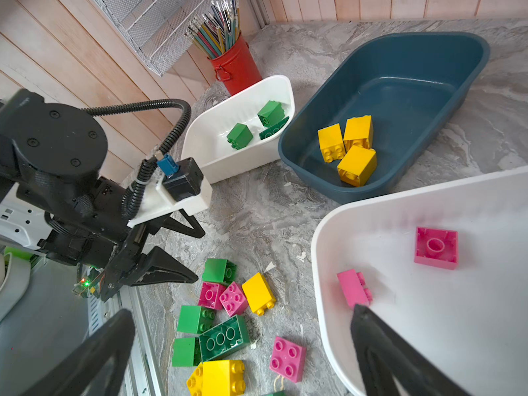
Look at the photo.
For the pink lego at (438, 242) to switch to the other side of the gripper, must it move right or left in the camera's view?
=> left
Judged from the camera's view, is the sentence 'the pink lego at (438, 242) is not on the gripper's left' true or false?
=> true
